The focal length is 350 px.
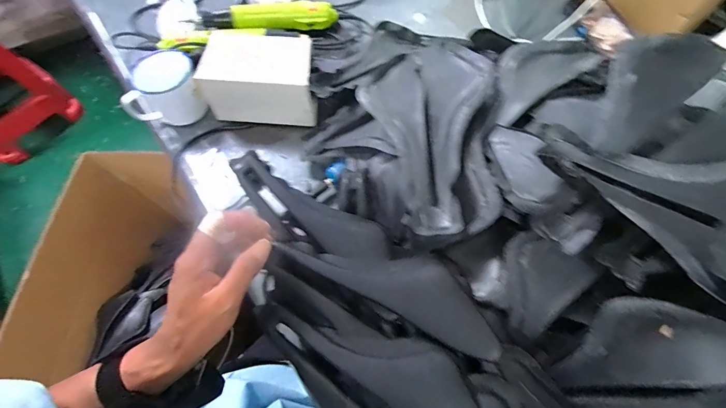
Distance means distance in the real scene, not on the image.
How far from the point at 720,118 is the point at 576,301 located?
0.679 ft

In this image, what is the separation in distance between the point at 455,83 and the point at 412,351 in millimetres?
291

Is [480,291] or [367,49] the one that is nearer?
[480,291]

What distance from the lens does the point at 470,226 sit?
37.0 cm

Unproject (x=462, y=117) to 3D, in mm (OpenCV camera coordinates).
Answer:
(111, -96, 389)

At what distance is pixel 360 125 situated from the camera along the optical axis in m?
0.47

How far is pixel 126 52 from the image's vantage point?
2.025 feet

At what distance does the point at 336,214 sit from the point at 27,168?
5.928 ft

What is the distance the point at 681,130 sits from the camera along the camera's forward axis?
12.37 inches

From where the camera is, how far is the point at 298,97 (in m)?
0.51

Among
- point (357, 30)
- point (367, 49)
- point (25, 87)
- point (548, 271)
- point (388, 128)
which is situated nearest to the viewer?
point (548, 271)

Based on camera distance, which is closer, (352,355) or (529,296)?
(352,355)

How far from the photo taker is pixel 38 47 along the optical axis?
1.65 m

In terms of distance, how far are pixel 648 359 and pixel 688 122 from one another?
212mm

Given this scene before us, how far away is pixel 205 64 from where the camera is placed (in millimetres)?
507

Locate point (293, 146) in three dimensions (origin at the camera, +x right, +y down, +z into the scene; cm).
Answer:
(-10.7, -8.9, 53.9)

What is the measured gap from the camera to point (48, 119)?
5.183 feet

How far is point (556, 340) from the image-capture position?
1.186 feet

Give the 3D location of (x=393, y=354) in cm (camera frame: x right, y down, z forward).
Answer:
(2.7, 13.5, 31.4)

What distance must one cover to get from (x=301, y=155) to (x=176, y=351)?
0.33 metres

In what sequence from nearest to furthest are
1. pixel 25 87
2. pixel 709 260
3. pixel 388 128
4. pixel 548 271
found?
pixel 709 260 → pixel 548 271 → pixel 388 128 → pixel 25 87

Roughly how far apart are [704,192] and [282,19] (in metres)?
0.63
